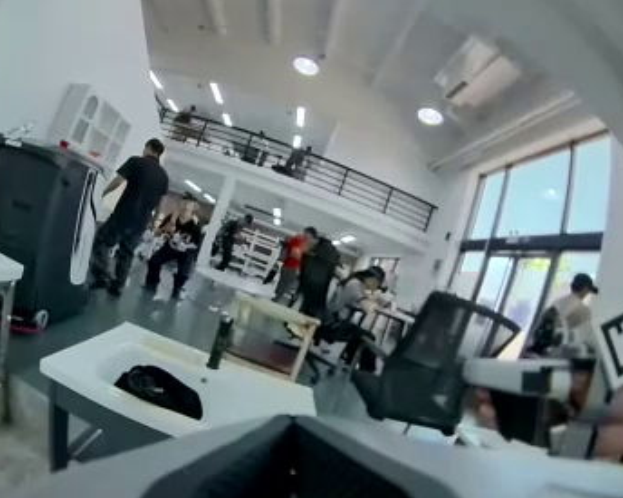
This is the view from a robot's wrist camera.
**Question:** Compute the depth of point (187, 55) in camera coordinates. I need it in feet.
**Answer:** I'd say 19.5 feet.

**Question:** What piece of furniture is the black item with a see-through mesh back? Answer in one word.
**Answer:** Chair

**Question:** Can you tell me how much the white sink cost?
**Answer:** I can't tell what the sink cost from this photo.

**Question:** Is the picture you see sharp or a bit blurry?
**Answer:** The picture is a bit blurry, with little fine detail on the people and objects.

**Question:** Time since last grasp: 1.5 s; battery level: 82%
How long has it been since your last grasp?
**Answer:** It has been 1.5 s since my last grasp.

**Question:** What's the depth to point (422, 51)? I need it in feet.
**Answer:** Roughly 16.8 feet.

